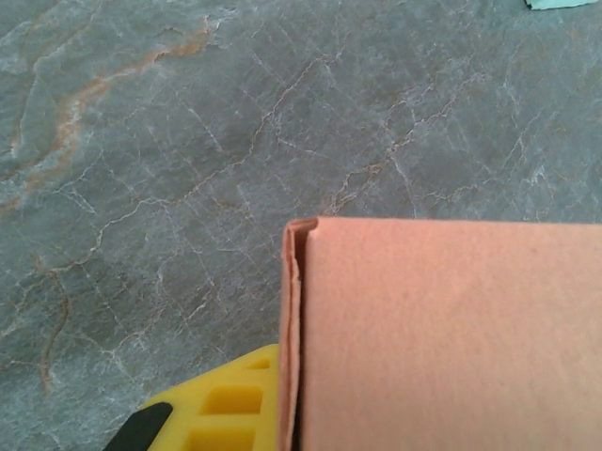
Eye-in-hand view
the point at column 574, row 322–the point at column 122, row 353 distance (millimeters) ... 132
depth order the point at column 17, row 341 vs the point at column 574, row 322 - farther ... point at column 17, row 341
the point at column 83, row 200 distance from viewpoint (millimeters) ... 131
